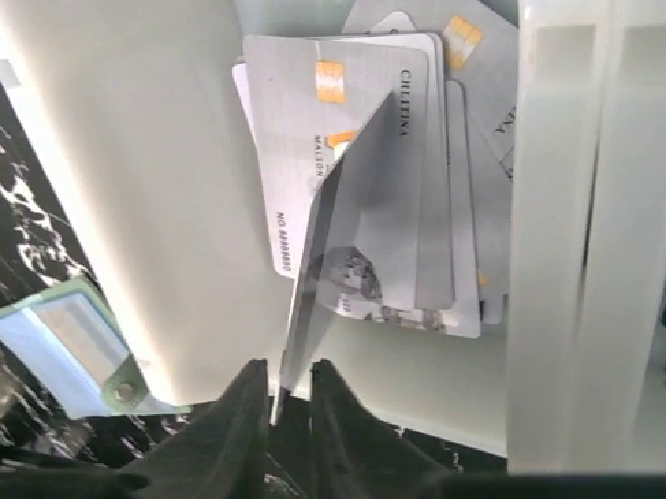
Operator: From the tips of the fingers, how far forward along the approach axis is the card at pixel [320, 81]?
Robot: Approximately 2.6 inches.
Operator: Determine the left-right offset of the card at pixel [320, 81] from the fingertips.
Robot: Right: 0.4 inches.
